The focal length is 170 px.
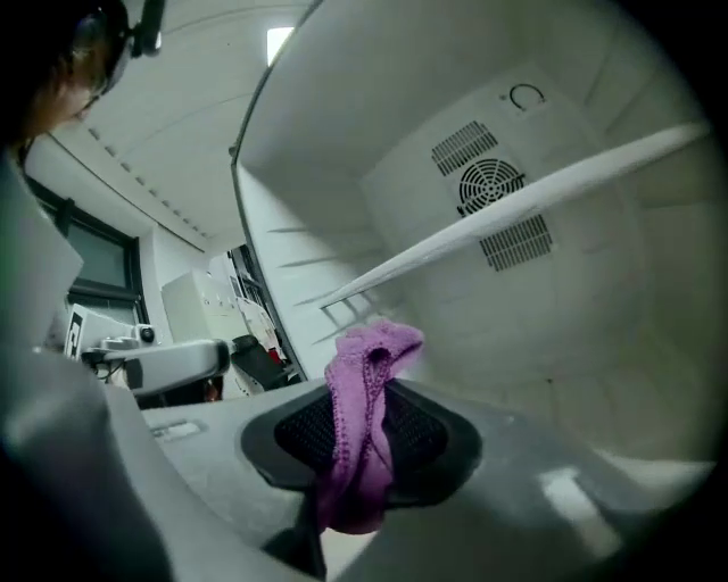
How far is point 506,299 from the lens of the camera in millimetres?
195

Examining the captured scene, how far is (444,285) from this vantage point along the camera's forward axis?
9.60 inches

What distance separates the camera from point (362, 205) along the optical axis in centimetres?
26.1

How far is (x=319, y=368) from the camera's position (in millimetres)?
150

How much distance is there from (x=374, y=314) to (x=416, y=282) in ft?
0.32

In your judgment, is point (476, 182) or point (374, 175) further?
point (374, 175)

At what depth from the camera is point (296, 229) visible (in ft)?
0.57

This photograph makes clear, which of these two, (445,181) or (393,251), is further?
(393,251)

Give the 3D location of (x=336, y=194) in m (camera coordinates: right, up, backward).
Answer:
(-0.044, 0.141, -0.225)

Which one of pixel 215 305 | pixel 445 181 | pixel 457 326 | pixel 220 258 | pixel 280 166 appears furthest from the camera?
pixel 220 258

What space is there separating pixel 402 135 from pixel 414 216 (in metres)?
0.13

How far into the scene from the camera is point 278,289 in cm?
14.8

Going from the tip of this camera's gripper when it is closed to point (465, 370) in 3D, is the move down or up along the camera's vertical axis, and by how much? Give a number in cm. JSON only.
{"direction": "down", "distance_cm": 7.1}

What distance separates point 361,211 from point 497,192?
0.19 m

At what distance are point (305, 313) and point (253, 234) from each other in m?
0.09

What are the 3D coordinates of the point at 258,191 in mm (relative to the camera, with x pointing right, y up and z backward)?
(-118, 111, -153)

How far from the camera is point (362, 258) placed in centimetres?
22.7

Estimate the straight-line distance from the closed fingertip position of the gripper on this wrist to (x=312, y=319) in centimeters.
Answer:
7.5

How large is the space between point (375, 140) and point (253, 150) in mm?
163

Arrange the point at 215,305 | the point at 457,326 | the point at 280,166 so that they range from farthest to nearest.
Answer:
the point at 215,305
the point at 457,326
the point at 280,166

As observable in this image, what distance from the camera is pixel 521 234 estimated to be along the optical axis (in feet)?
0.54

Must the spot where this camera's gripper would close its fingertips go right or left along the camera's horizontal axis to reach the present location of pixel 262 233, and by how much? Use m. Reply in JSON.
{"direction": "left", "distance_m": 0.096}

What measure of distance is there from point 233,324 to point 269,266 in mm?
2019

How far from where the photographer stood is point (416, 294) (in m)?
0.27

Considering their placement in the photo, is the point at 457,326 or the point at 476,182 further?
the point at 457,326

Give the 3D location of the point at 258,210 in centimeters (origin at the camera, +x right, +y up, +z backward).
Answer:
(-11.2, 8.6, -15.1)

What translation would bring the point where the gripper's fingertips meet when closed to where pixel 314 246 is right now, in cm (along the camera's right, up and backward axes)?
(-5.1, 10.6, -7.6)
